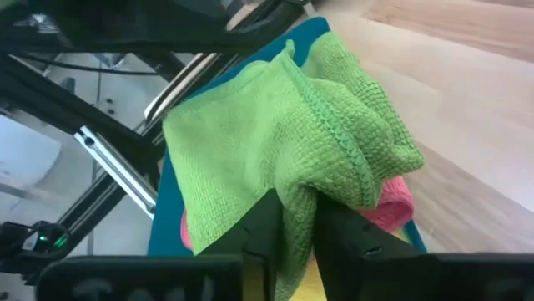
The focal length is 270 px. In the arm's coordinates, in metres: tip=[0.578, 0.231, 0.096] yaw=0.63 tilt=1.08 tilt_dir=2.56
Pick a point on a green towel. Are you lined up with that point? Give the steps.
Green towel: at (295, 130)
Spot straight below the gripper: (295, 198)
Error right in the picture ~ 0.014 m
Error up in the picture ~ 0.014 m
Picture right, in the arm's axes = (cos(yaw), sin(yaw)) = (cos(0.63), sin(0.63)) = (0.808, 0.589)
Picture up, in the arm's axes = (-sin(yaw), cos(yaw)) = (-0.589, 0.808)
Move = error right * picture right + error up * picture up = 0.014 * (0.808, 0.589) + 0.014 * (-0.589, 0.808) = (0.003, 0.020) m
Goal = tip + move = (0.578, 0.231) + (0.003, 0.020) = (0.581, 0.251) m
Distance to move = sqrt(0.003**2 + 0.020**2) = 0.02022 m
Lined up (within 0.02 m)? 0.02022 >= 0.02, so no
